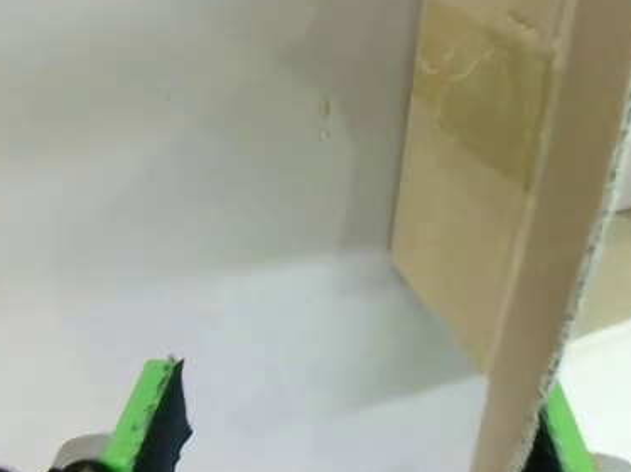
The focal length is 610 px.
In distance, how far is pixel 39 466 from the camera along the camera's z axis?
0.334 m

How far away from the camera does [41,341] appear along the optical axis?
290mm

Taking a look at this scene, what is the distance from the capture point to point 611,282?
12.95 inches

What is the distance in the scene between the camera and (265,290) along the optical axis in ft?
1.068

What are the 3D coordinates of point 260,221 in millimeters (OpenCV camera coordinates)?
(-27, -7, 302)

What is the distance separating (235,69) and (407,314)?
19.4cm

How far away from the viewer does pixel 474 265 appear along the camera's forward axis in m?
0.241

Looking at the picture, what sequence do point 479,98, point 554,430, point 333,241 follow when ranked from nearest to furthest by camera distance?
point 554,430 → point 479,98 → point 333,241

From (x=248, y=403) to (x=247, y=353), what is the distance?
0.044 metres

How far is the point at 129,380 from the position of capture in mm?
323

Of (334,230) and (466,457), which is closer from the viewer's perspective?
(334,230)

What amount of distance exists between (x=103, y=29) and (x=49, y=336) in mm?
158

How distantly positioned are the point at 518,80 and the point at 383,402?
0.281 meters

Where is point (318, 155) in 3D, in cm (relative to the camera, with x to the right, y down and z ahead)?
(0.1, -3.9, 29.4)

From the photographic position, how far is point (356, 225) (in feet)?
1.066

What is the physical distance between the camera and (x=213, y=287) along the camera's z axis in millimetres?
312

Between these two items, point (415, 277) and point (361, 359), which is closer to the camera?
point (415, 277)

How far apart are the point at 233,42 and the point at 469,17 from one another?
99mm

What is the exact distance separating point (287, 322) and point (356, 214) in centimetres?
7.4

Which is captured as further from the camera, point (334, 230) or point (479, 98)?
point (334, 230)

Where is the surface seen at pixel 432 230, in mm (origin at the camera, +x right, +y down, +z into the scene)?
(54, -3, 279)

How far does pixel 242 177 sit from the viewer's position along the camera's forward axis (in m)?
0.286

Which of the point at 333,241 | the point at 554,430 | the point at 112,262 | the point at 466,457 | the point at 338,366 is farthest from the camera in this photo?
the point at 466,457
